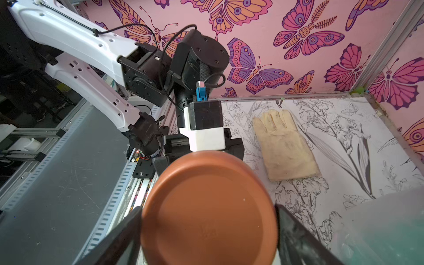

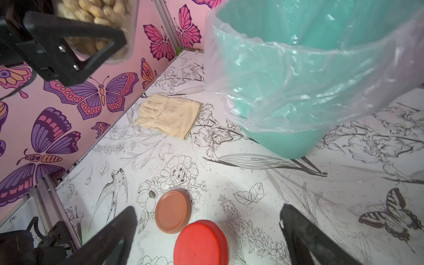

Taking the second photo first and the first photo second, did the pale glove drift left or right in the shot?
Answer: right
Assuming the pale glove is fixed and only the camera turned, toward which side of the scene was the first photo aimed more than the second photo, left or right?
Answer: left
